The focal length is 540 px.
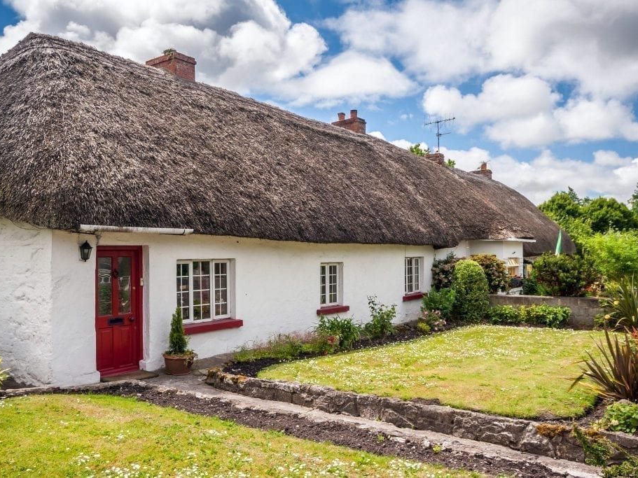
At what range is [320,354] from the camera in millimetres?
11090

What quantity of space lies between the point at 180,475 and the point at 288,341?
667cm

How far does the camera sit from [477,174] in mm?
29131

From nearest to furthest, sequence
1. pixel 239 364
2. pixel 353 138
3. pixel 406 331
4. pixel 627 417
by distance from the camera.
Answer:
pixel 627 417 < pixel 239 364 < pixel 406 331 < pixel 353 138

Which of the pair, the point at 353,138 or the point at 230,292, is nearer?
the point at 230,292

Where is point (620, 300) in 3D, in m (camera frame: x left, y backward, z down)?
(-6.82, -12.43, 1.39)

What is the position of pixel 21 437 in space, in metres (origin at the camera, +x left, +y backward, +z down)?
(3.04, -5.46, 2.03)

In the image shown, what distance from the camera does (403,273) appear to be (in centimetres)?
1546

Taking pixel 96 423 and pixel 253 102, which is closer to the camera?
pixel 96 423

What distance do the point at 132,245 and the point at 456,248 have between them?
39.6 feet

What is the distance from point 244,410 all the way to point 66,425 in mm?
2131

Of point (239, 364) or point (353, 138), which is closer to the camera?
point (239, 364)

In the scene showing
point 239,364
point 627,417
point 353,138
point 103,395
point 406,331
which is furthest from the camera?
point 353,138

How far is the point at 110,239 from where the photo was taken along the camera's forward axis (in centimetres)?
848

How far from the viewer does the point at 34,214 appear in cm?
732

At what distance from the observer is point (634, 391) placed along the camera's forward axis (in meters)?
6.46

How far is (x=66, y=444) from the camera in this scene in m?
5.31

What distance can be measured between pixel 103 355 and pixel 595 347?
9.35 m

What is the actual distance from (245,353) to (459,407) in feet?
15.3

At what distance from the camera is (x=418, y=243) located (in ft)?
48.3

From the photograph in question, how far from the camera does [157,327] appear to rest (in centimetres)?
916

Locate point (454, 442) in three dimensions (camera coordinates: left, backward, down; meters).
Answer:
(-1.49, -6.00, 2.24)

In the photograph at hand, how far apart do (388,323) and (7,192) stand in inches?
357
